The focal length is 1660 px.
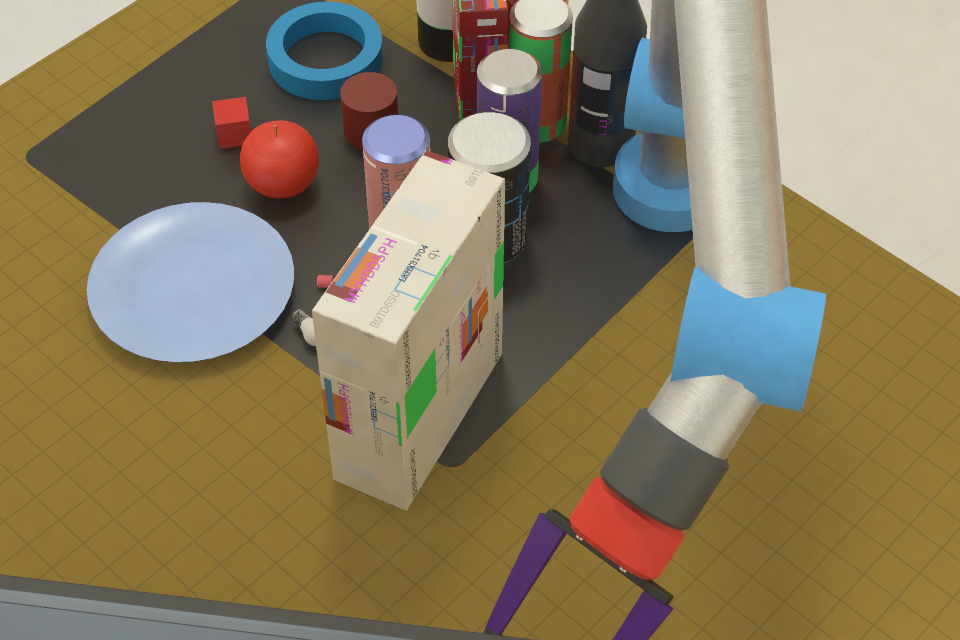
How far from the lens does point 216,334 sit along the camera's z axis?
4.387 ft

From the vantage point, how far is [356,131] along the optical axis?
4.791ft

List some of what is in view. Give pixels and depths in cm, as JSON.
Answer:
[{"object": "can", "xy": [551, 50], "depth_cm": 138.9}, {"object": "cylinder", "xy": [366, 103], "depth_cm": 144.4}]

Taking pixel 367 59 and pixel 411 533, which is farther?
pixel 367 59

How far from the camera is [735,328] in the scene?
98.4 centimetres

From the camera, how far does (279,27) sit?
60.55 inches

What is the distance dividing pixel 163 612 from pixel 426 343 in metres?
0.493

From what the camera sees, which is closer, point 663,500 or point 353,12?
point 663,500

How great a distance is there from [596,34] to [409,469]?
0.396 meters

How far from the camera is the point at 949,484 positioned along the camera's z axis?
4.139 feet

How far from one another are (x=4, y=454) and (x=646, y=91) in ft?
1.889

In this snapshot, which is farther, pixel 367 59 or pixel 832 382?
pixel 367 59

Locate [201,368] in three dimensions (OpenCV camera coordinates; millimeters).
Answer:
(-223, 39, 1328)

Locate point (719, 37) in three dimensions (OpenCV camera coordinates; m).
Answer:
(0.145, -0.171, 1.002)

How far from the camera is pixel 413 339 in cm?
111.1

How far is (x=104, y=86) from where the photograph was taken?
1525 millimetres

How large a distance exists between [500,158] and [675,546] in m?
0.402

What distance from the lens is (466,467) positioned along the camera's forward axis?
4.169ft
